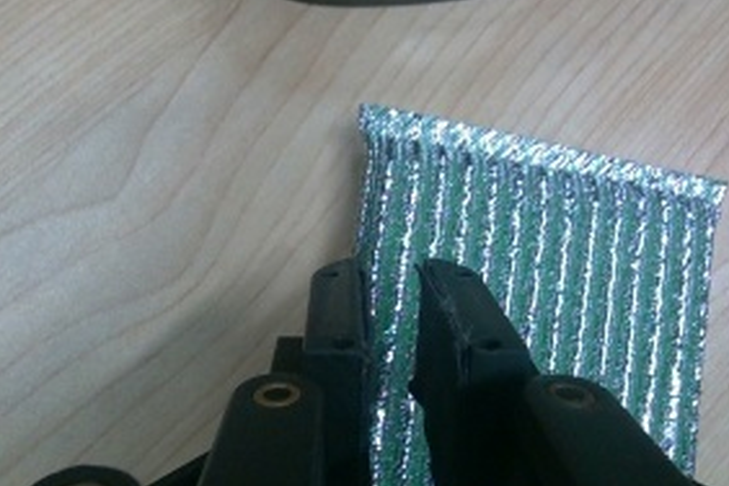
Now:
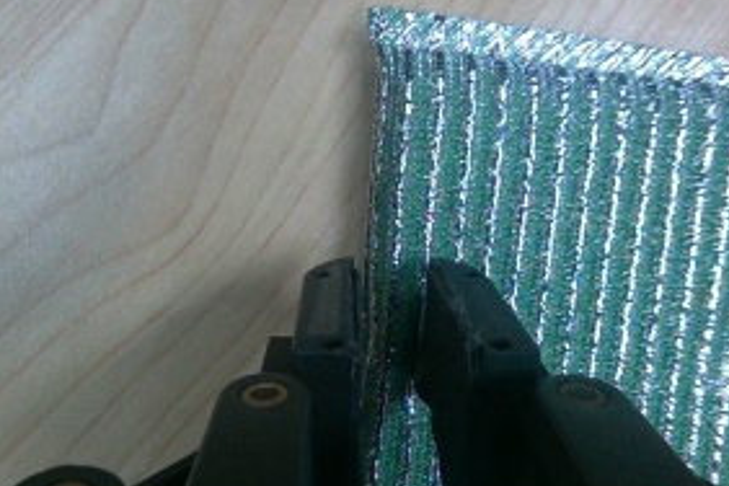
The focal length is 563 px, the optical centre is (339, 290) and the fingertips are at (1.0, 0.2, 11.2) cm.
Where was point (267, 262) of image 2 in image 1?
[255, 314]
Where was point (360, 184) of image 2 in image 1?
[341, 249]
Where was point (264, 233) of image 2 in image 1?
[255, 289]
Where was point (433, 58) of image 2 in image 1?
[410, 145]
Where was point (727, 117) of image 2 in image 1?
[656, 212]
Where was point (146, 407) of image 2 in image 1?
[134, 439]
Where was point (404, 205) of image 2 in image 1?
[381, 262]
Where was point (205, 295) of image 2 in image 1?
[198, 340]
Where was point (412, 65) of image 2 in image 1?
[393, 150]
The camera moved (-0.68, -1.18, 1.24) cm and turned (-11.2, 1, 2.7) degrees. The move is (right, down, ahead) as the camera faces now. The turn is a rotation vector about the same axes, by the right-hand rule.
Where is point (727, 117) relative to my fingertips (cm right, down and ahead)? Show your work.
In image 1: (656, 212)
Lens distortion: small
Corrected for the turn = (656, 212) rotated by (11.2, -1, -2.7) degrees = (652, 81)
Disparity in x = 652 - 727 = -75 px
Pixels from centre = 652 - 339 = 313 px
Depth = (focal length * move right - pixels from centre * move ahead) / disparity = (563 * (-0.68) - 313 * 1.24) / (-75) = (-382.84 - 388.12) / (-75) = -770.96 / (-75) = 10.3 cm
Right of the camera = (x - centre x) * depth / focal length = (727 - 339) * 10.3 / 563 = 7.1 cm
Down from the camera = (y - centre y) * depth / focal length = (117 - 290) * 10.3 / 563 = -3.2 cm
From the fingertips = (right, down, depth) - fingertips = (7.1, -3.2, 10.3) - (1.0, 0.2, 11.2) = (6.1, -3.4, -0.9) cm
If I closed now, would that point be between the fingertips? no
